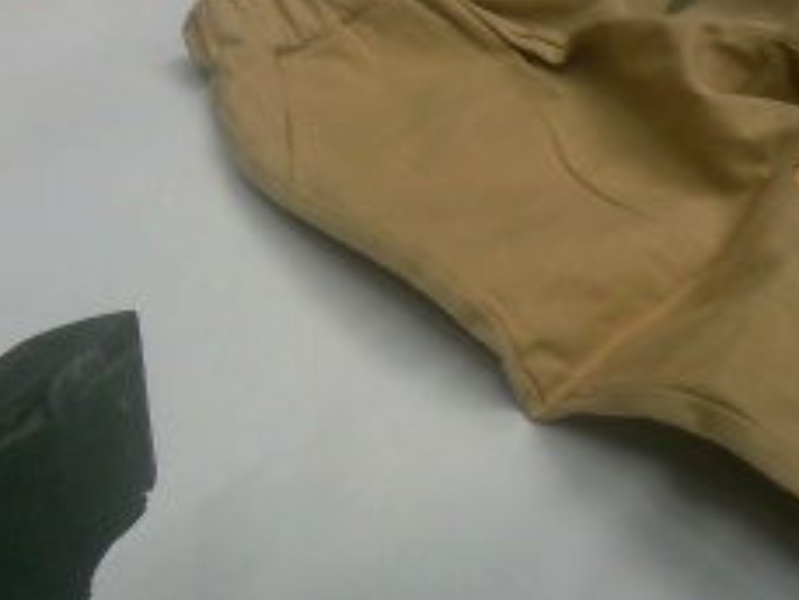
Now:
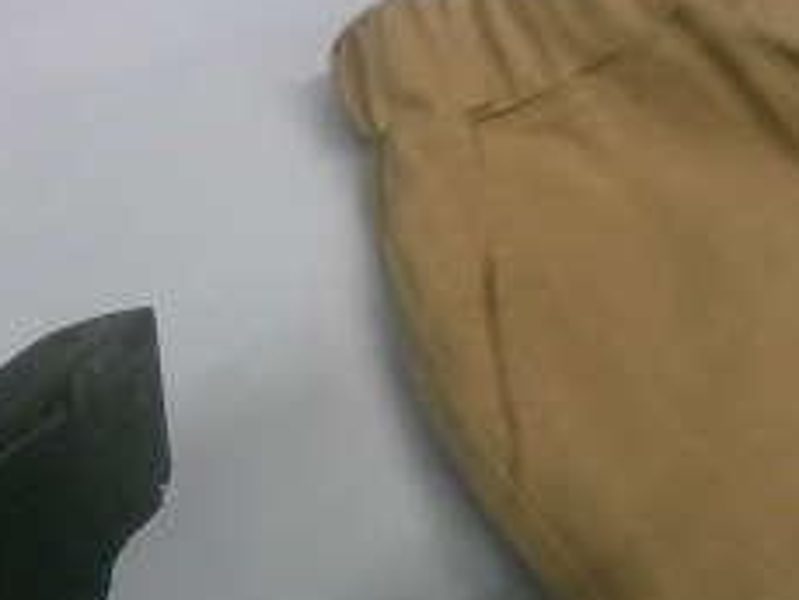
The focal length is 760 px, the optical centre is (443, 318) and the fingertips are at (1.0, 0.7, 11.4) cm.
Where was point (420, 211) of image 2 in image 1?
[241, 90]
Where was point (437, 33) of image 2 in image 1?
[248, 8]
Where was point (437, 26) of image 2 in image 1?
[247, 4]
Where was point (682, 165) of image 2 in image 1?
[410, 59]
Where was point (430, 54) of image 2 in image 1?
[244, 19]
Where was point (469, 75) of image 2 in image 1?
[271, 29]
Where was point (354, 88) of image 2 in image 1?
[198, 43]
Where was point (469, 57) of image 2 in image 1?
[270, 20]
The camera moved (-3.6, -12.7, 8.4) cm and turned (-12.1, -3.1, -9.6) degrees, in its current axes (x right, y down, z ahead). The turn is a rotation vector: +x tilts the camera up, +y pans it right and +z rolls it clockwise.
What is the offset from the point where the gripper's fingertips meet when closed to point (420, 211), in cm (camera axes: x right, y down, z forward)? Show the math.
In image 1: (241, 90)
Lens distortion: small
With the camera's turn undone = (241, 90) rotated by (12.1, 3.1, 9.6) degrees = (325, -126)
Parallax in y = -126 − 211 = -337 px
Pixels from centre = -126 − 318 = -444 px
Depth = (focal length × move down − pixels from centre × move ahead) ÷ parallax = (760 × (-12.7) − (-444) × 8.4) ÷ (-337) = (-9652 − (-3729.6)) ÷ (-337) = -5922.4 ÷ (-337) = 17.6 cm
Right of the camera = (x − centre x) × depth ÷ focal length = (420 − 443) × 17.6 ÷ 760 = -0.5 cm
Down from the camera = (y − centre y) × depth ÷ focal length = (211 − 318) × 17.6 ÷ 760 = -2.5 cm
From the fingertips = (right, down, depth) − fingertips = (-0.5, -2.5, 17.6) − (1.0, 0.7, 11.4) = (-1.5, -3.2, 6.2) cm
If I closed now, would that point be between the fingertips? no
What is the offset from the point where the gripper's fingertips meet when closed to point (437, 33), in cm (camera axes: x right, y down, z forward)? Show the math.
In image 1: (248, 8)
Lens distortion: small
With the camera's turn undone = (248, 8) rotated by (12.1, 3.1, 9.6) degrees = (345, -224)
Parallax in y = -224 − 33 = -257 px
Pixels from centre = -224 − 318 = -542 px
Depth = (focal length × move down − pixels from centre × move ahead) ÷ parallax = (760 × (-12.7) − (-542) × 8.4) ÷ (-257) = (-9652 − (-4552.8)) ÷ (-257) = -5099.2 ÷ (-257) = 19.8 cm
Right of the camera = (x − centre x) × depth ÷ focal length = (437 − 443) × 19.8 ÷ 760 = -0.2 cm
Down from the camera = (y − centre y) × depth ÷ focal length = (33 − 318) × 19.8 ÷ 760 = -7.4 cm
From the fingertips = (right, down, depth) − fingertips = (-0.2, -7.4, 19.8) − (1.0, 0.7, 11.4) = (-1.2, -8.1, 8.4) cm
If I closed now, would that point be between the fingertips? no
